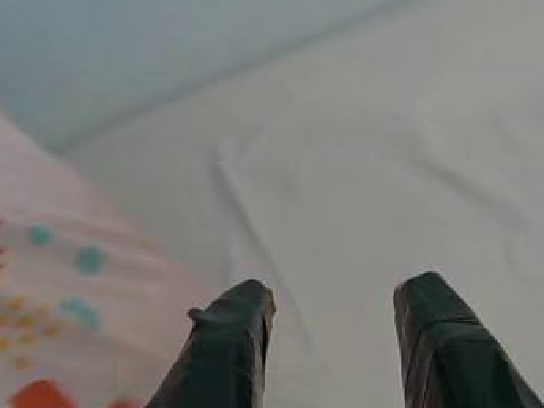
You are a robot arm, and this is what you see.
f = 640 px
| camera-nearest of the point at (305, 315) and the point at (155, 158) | the point at (305, 315) |
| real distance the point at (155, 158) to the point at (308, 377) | 0.51 m |
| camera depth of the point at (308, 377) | 0.52 m |
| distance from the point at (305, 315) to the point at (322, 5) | 0.62 m |
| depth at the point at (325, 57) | 0.99 m |
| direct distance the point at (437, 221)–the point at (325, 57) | 0.46 m |
